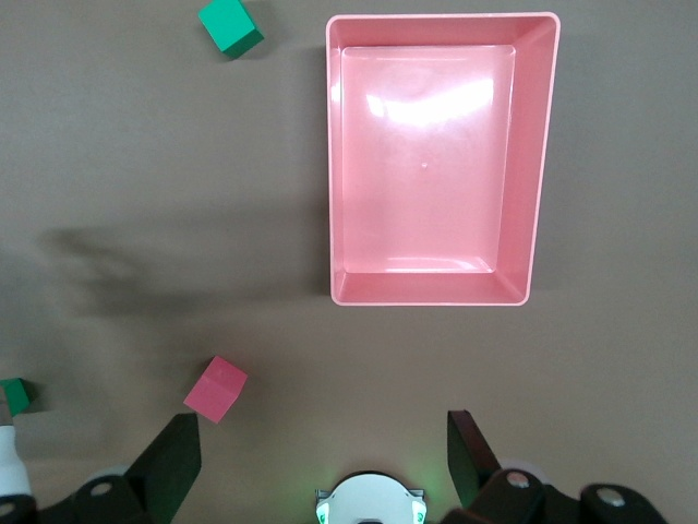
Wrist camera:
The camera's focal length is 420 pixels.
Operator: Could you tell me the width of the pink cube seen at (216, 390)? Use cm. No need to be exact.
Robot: ~6 cm
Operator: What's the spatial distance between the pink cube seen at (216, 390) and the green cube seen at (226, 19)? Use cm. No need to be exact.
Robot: ~48 cm
